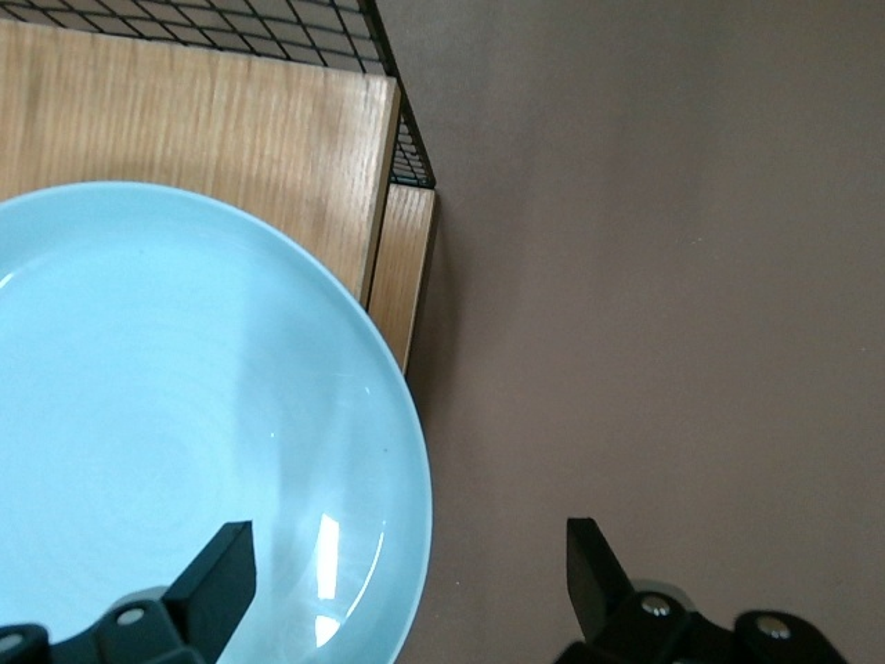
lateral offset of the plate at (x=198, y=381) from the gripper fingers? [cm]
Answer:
Maybe 6.6 cm left.
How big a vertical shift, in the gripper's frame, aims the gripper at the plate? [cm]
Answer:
Just 4.5 cm up.
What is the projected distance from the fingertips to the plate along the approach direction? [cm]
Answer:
0.8 cm ahead.
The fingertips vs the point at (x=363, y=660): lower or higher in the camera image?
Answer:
The fingertips are higher in the camera image.
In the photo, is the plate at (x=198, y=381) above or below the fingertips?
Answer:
In the photo, the plate at (x=198, y=381) is above the fingertips.
